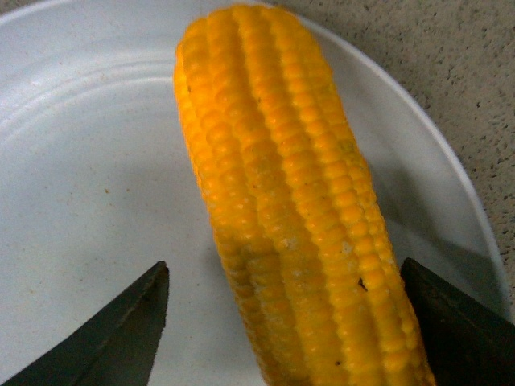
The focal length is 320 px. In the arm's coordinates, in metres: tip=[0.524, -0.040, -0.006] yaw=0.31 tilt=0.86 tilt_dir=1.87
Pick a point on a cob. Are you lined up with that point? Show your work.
Cob: pixel (297, 233)
Going straight down, the gripper lands at: (282, 268)
Offset right in the picture ~ 0.001 m
Offset up in the picture ~ 0.005 m
Picture right, in the arm's axes = (cos(yaw), sin(yaw)) = (cos(0.31), sin(0.31)) = (0.952, 0.305)
Picture up, in the arm's axes = (-sin(yaw), cos(yaw)) = (-0.305, 0.952)
Move = offset right * picture right + offset up * picture up = 0.001 * (0.952, 0.305) + 0.005 * (-0.305, 0.952) = (-0.001, 0.005) m
New position = tip + move = (0.524, -0.040) + (-0.001, 0.005) = (0.523, -0.035) m
Length of the move = sqrt((-0.001)**2 + 0.005**2) = 0.005 m
Lined up (within 0.02 m)? 0.005 < 0.02, so yes
